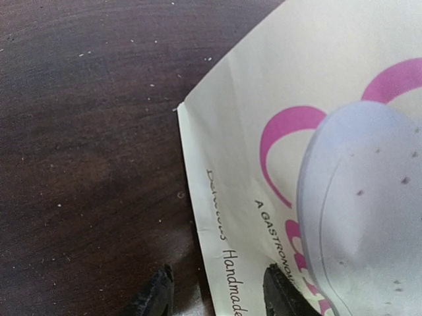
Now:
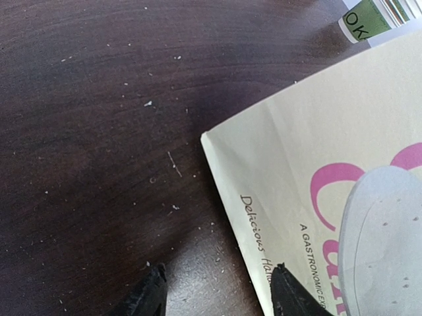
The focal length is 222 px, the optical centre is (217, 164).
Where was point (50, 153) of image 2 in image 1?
[64, 160]
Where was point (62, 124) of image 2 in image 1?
[78, 128]
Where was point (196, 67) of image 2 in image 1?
hidden
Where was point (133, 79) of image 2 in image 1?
[160, 80]
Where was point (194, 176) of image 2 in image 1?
hidden
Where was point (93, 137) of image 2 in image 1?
[114, 144]
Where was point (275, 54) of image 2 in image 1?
hidden
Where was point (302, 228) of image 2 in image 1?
moved
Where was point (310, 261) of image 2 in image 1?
moved
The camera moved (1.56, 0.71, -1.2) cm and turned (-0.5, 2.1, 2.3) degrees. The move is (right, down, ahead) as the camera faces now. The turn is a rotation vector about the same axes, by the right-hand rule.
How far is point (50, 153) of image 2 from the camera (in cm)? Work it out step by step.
Same point in image 1: (64, 160)
Lens distortion: too large to triangulate
Estimated depth ≈ 10.4 cm
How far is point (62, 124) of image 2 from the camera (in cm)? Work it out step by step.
Same point in image 1: (78, 128)
Lens distortion: too large to triangulate
Estimated depth ≈ 11.0 cm
